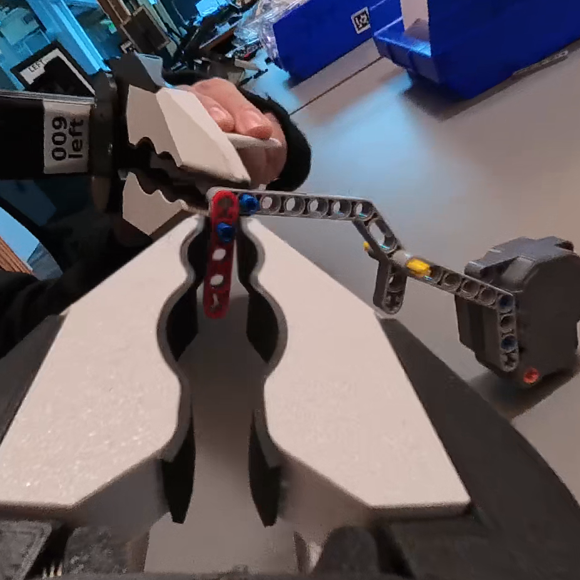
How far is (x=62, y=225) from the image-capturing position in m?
1.31

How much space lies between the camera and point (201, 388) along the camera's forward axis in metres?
0.32

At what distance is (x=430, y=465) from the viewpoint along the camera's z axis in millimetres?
73

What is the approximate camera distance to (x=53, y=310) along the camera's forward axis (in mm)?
389

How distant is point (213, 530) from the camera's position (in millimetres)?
230

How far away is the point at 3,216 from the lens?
370.6cm

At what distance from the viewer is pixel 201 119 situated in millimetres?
180

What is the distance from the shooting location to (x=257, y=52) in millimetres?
1457

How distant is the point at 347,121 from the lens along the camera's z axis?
0.57 metres
